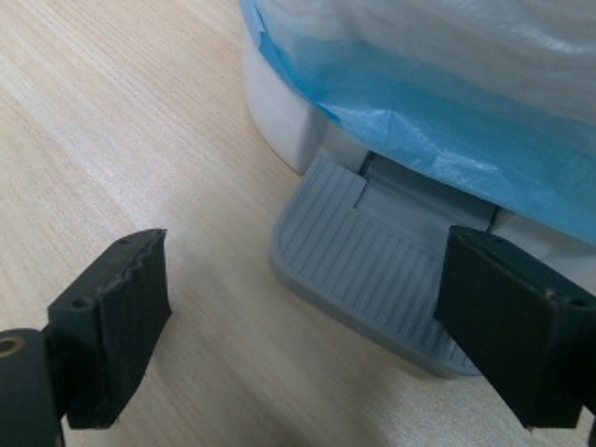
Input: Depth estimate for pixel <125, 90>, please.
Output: 14.0 centimetres
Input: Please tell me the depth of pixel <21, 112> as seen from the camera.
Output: 12.6 centimetres
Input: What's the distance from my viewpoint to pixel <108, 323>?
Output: 6.1 centimetres
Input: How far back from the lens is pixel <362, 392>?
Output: 10.7 centimetres
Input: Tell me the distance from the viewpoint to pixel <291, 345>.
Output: 10.9 centimetres
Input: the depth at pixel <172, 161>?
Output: 12.9 centimetres
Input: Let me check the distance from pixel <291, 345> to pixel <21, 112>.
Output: 11.5 centimetres
